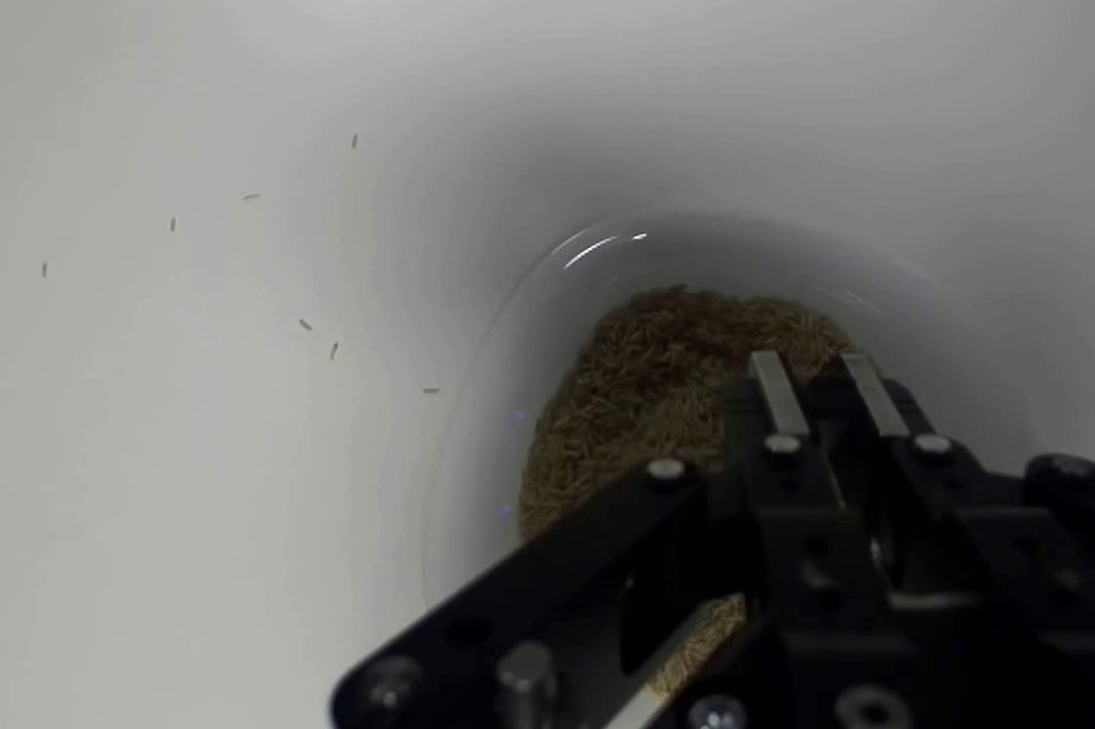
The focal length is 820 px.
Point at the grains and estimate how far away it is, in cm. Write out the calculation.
Location: (632, 416)
Endpoints: (519, 526), (762, 298)
Size in pixels = √((762 − 519)² + (526 − 298)²) = 333 px
Physical size ≈ 13.2 cm
Distance = focal length × physical size / size in pixels = 820 × 13.2 / 333 = 32.5 cm
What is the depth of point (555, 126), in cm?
38.2
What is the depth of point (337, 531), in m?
0.34
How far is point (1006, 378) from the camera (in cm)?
33.4
